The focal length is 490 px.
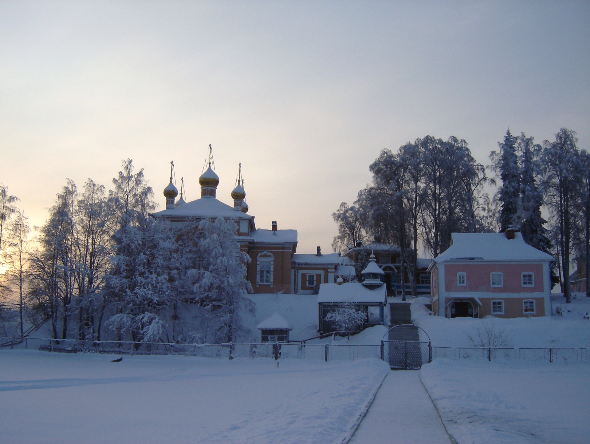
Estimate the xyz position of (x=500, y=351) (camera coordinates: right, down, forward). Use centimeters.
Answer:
(997, 627, 2355)

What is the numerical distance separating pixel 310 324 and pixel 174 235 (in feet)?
35.9

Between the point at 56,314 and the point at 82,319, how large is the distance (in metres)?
2.30

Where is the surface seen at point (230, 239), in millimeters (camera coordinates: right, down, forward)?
(-4182, 1162, 31375)

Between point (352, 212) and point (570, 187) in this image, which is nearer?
point (570, 187)

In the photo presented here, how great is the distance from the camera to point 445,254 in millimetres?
32781

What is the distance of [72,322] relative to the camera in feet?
103

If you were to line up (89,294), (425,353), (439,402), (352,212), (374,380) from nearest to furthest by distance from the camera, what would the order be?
1. (439,402)
2. (374,380)
3. (425,353)
4. (89,294)
5. (352,212)

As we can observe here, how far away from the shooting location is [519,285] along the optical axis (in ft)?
103

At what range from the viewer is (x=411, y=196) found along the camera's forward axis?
38.8m

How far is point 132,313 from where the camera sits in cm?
2822

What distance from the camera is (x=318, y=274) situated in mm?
41031

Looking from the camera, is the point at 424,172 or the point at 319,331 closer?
the point at 319,331

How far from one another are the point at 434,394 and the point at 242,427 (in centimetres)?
642

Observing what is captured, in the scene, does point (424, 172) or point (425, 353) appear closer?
point (425, 353)

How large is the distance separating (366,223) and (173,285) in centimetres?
1765

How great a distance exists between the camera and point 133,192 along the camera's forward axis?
98.4ft

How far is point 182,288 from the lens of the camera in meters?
30.7

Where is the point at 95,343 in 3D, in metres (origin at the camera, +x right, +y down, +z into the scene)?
(-11.05, 6.73, 26.86)

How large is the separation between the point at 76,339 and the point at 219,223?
35.1 ft

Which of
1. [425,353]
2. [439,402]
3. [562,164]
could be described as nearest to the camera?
[439,402]

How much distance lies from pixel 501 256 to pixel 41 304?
94.9 feet

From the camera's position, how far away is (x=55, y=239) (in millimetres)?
29391
